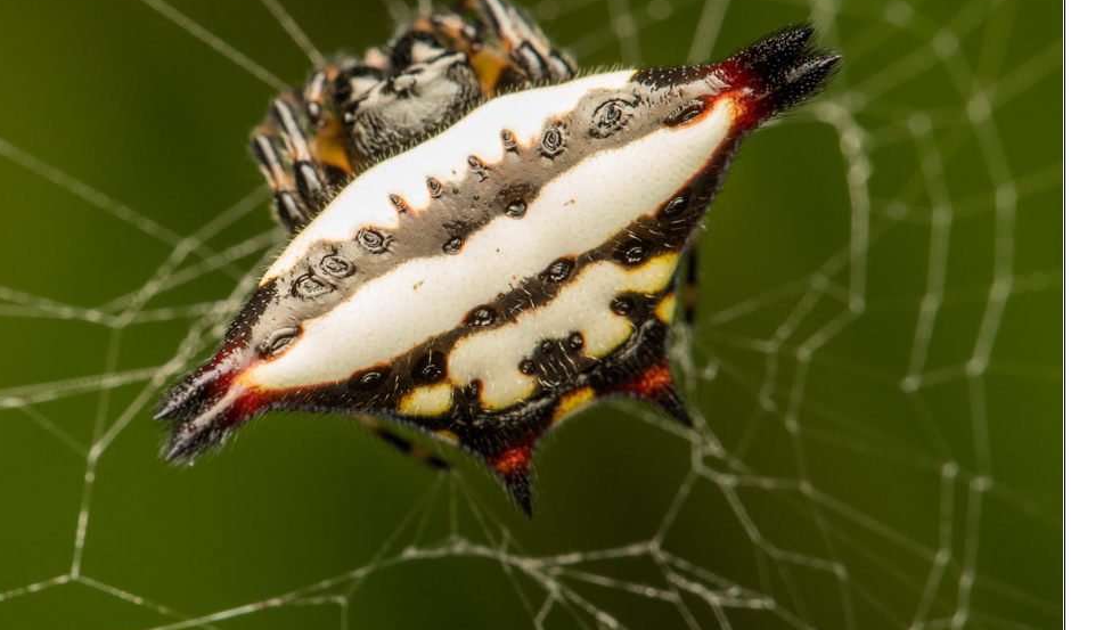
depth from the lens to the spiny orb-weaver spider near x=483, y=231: 23 millimetres
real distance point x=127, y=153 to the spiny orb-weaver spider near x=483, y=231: 10 millimetres
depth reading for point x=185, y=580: 29 millimetres
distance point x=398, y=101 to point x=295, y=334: 6 millimetres
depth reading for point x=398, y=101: 27 millimetres
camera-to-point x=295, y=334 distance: 23 millimetres
